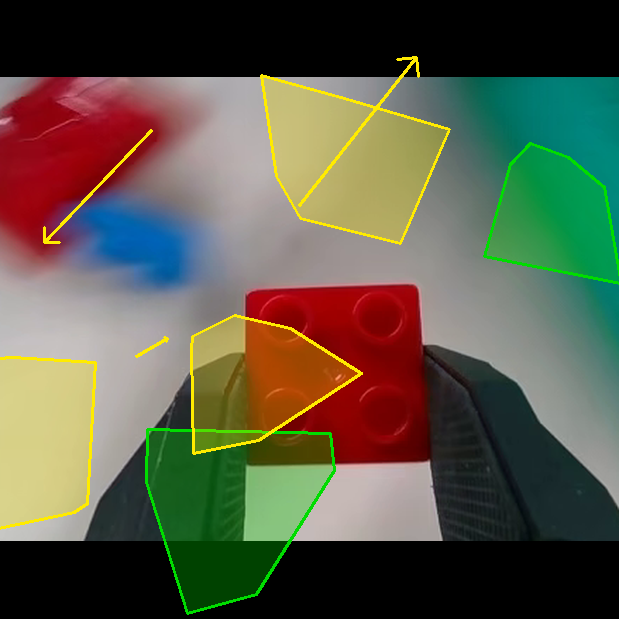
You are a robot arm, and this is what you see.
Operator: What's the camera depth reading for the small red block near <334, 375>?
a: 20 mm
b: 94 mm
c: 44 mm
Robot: b
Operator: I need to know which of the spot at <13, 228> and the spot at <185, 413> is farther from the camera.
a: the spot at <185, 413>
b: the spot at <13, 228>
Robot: b
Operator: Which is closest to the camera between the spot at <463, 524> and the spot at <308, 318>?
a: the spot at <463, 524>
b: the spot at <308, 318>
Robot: a
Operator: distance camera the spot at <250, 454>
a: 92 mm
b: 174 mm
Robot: a
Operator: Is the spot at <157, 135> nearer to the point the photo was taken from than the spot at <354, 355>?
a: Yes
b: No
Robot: b
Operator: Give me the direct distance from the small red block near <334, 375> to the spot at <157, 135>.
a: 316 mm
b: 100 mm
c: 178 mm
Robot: b
